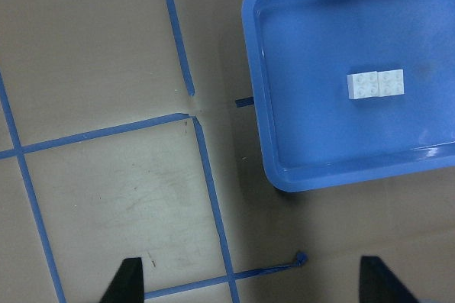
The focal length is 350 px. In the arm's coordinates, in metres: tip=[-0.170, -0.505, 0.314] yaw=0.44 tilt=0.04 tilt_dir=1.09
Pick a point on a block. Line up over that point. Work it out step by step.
Block: at (362, 84)
Going straight down, the gripper lands at: (228, 155)
Offset right in the image ≈ 0.174 m
Offset up in the image ≈ 0.092 m
Image right, in the arm's axes = (cos(yaw), sin(yaw)) = (cos(0.44), sin(0.44)) = (0.905, 0.426)
Image up, in the arm's axes = (-sin(yaw), cos(yaw)) = (-0.426, 0.905)
Move = offset right * image right + offset up * image up = 0.174 * (0.905, 0.426) + 0.092 * (-0.426, 0.905) = (0.118, 0.157) m
Target = tip + move = (-0.170, -0.505) + (0.118, 0.157) = (-0.052, -0.348) m
Length of the move = sqrt(0.118^2 + 0.157^2) = 0.196 m
Lined up before moving (within 0.02 m)? 0.196 >= 0.02, so no
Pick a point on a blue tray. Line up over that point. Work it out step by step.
Blue tray: at (321, 27)
Going straight down, the gripper lands at: (228, 155)
Offset right in the image ≈ 0.125 m
Offset up in the image ≈ 0.168 m
Image right, in the arm's axes = (cos(yaw), sin(yaw)) = (cos(0.44), sin(0.44)) = (0.905, 0.426)
Image up, in the arm's axes = (-sin(yaw), cos(yaw)) = (-0.426, 0.905)
Move = offset right * image right + offset up * image up = 0.125 * (0.905, 0.426) + 0.168 * (-0.426, 0.905) = (0.042, 0.205) m
Target = tip + move = (-0.170, -0.505) + (0.042, 0.205) = (-0.128, -0.300) m
Length of the move = sqrt(0.042^2 + 0.205^2) = 0.209 m
Lined up before moving (within 0.02 m)? 0.209 >= 0.02, so no
